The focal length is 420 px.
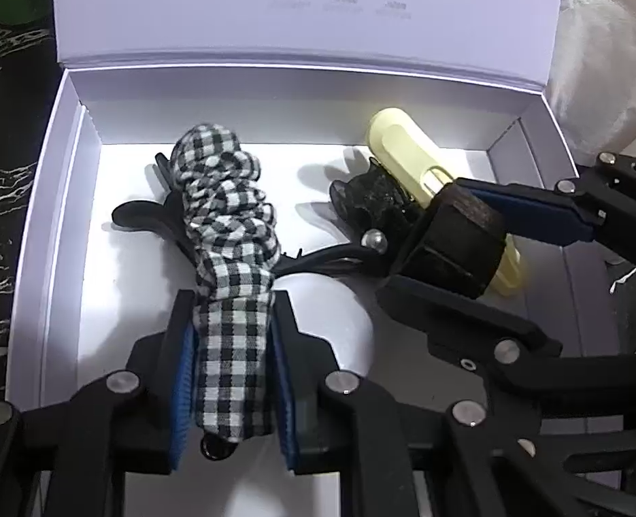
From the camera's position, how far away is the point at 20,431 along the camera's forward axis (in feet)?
0.197

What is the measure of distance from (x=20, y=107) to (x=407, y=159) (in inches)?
8.06

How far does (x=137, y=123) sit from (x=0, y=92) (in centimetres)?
10.8

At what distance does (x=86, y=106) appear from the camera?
0.148 m

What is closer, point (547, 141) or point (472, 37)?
point (472, 37)

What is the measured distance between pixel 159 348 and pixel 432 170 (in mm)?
125

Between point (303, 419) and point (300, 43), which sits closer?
point (303, 419)

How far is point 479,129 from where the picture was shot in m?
0.206

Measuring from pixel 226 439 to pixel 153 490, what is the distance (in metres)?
0.079

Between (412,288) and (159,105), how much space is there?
0.408 ft

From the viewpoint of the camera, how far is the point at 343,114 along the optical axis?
18.2cm

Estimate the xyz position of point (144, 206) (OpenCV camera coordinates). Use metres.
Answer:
(-0.068, -0.020, 0.154)

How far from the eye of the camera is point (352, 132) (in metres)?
0.196

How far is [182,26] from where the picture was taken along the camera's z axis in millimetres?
129

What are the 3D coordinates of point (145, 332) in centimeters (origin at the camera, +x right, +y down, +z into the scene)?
(-6.9, 3.2, 15.8)

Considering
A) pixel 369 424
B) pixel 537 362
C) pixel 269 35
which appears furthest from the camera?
pixel 269 35

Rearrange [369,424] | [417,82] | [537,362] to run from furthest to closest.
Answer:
[417,82] > [537,362] > [369,424]

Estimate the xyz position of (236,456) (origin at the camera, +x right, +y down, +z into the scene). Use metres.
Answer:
(-0.029, 0.081, 0.153)

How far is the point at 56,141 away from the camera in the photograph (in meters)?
0.125

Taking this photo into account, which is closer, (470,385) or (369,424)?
(369,424)

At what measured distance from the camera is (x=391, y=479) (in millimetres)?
61

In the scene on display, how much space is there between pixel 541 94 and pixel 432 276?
125 millimetres

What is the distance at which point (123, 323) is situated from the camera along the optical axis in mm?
157
